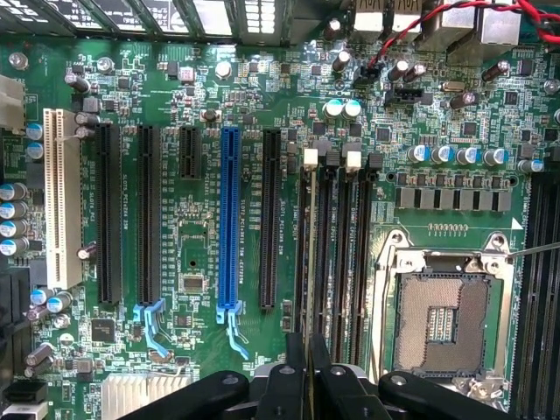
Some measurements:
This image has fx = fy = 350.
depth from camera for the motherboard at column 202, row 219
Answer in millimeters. 182 millimeters
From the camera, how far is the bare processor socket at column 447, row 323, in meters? 0.190 meters
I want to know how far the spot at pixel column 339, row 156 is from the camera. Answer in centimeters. 16.4 centimeters
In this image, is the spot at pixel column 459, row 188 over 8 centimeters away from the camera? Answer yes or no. Yes
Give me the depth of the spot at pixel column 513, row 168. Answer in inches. 7.3 inches
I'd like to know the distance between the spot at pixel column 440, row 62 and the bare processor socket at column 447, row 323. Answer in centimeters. 14.1 centimeters
